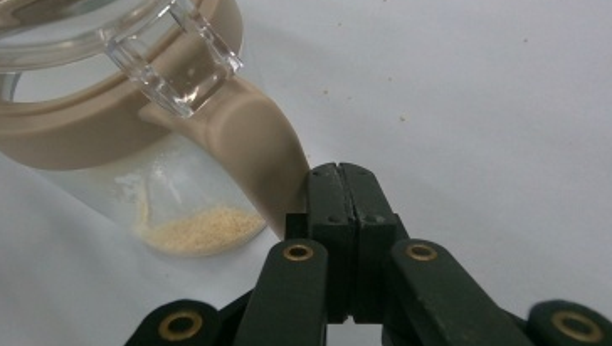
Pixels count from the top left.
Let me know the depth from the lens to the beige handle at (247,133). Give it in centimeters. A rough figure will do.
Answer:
about 7 centimeters
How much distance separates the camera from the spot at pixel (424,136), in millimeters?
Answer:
about 161 millimeters
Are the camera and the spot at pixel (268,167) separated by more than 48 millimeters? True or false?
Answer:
true
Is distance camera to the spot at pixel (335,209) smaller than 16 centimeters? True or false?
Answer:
true
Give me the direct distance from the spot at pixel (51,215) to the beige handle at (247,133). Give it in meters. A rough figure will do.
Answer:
about 0.16 meters
